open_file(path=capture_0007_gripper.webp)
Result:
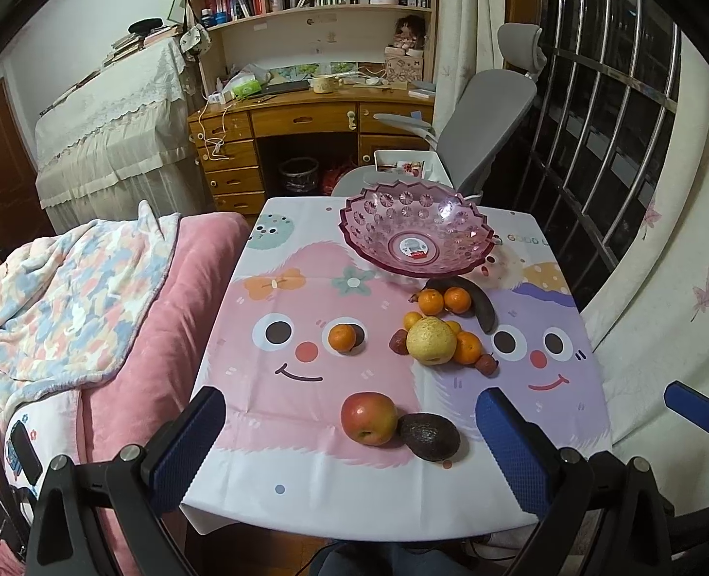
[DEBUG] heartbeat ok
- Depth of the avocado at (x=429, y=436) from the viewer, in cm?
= 30.7
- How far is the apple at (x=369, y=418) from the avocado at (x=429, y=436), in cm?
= 7.5
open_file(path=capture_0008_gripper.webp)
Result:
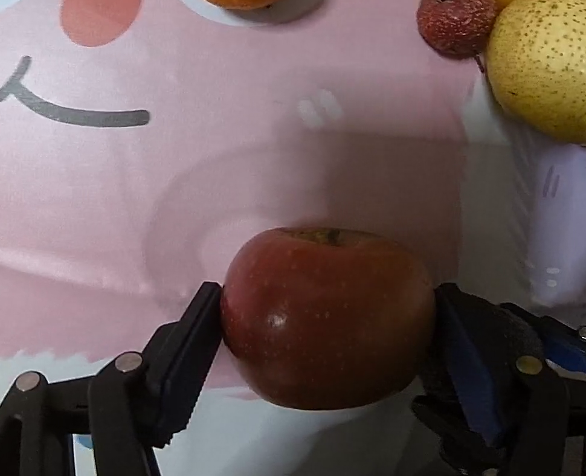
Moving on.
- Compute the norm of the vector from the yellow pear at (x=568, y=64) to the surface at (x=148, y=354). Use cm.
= 14.4
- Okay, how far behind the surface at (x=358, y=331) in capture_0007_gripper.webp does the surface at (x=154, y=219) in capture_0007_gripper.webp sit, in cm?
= 39.8
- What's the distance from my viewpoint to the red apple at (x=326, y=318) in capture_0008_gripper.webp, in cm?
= 8.8
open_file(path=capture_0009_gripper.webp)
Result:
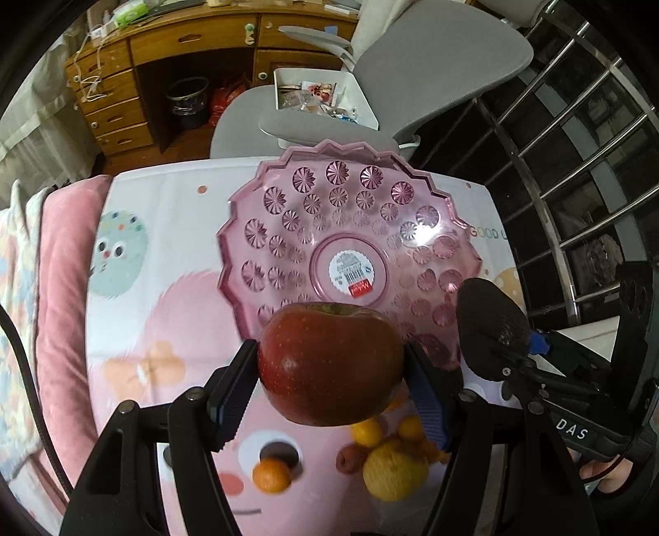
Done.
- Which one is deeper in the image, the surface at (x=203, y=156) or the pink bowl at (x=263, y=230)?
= surface at (x=203, y=156)
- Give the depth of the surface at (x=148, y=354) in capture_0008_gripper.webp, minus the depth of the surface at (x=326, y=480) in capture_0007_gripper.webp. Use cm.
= -22.8
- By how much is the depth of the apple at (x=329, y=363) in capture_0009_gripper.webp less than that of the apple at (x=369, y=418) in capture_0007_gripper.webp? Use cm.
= 23.0
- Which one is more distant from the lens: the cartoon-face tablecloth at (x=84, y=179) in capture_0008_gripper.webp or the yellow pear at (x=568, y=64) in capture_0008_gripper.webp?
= cartoon-face tablecloth
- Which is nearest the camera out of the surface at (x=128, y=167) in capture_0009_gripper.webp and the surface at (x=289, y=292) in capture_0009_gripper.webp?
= surface at (x=289, y=292) in capture_0009_gripper.webp
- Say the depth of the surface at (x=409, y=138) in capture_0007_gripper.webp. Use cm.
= 123.2
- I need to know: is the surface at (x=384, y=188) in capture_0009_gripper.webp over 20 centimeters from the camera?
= Yes
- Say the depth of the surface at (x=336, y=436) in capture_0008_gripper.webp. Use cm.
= 17.8
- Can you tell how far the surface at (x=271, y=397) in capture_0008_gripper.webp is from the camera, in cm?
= 9.8
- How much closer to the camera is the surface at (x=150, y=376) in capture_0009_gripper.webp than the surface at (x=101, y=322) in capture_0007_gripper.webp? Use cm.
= 40.2
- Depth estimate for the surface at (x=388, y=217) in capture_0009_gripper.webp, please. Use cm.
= 30.8
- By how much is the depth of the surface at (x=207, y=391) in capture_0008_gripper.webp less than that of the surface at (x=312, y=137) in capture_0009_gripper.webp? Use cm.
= 16.6
